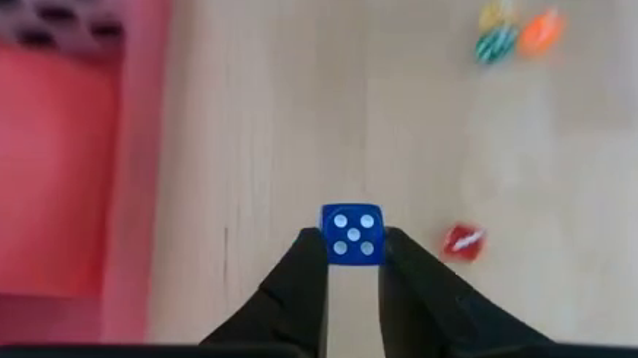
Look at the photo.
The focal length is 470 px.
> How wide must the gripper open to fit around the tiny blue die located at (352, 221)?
1.3 cm
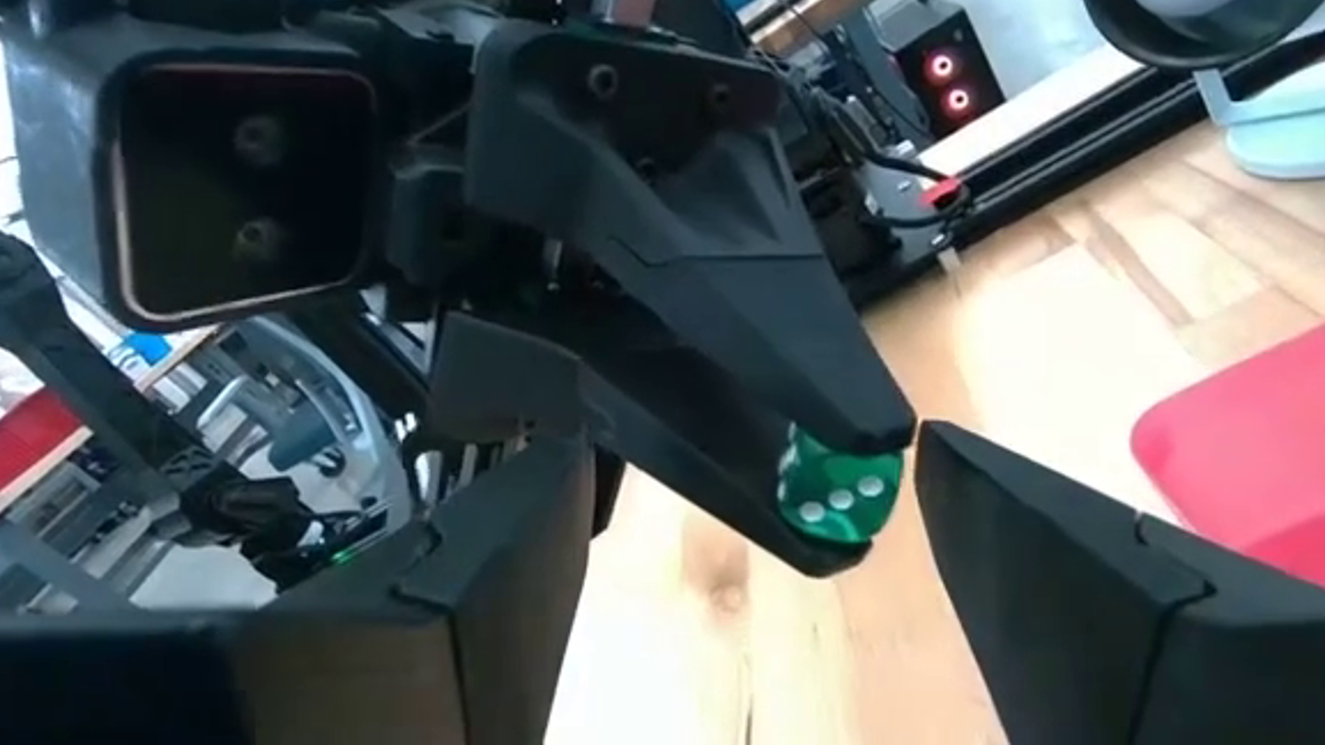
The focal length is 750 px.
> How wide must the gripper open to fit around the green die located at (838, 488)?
1.5 cm
